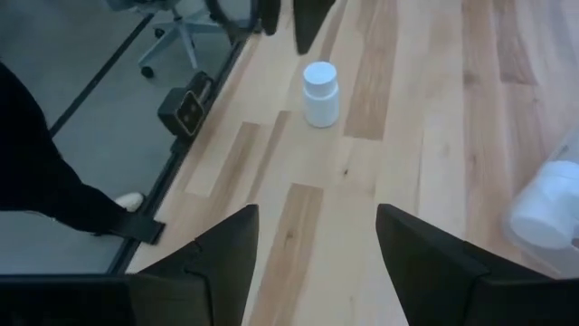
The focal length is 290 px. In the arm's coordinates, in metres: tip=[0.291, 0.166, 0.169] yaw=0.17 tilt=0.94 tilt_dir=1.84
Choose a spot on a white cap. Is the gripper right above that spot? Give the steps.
White cap: pixel (320, 73)
Spot straight below the gripper: (328, 295)
Error right in the image ≈ 0.006 m, after correcting for the viewing angle (in raw pixels, the point is left of the landing spot)
Error up in the image ≈ 0.207 m
Image right, in the arm's axes = (cos(yaw), sin(yaw)) = (cos(0.17), sin(0.17)) = (0.986, 0.169)
Image up, in the arm's axes = (-sin(yaw), cos(yaw)) = (-0.169, 0.986)
Move = error right × image right + error up × image up = 0.006 × (0.986, 0.169) + 0.207 × (-0.169, 0.986) = (-0.029, 0.205) m
Goal = tip + move = (0.291, 0.166) + (-0.029, 0.205) = (0.262, 0.371) m
Length of the move = √((-0.029)² + 0.205²) = 0.207 m
Lined up (within 0.02 m)? 0.207 ≥ 0.02, so no
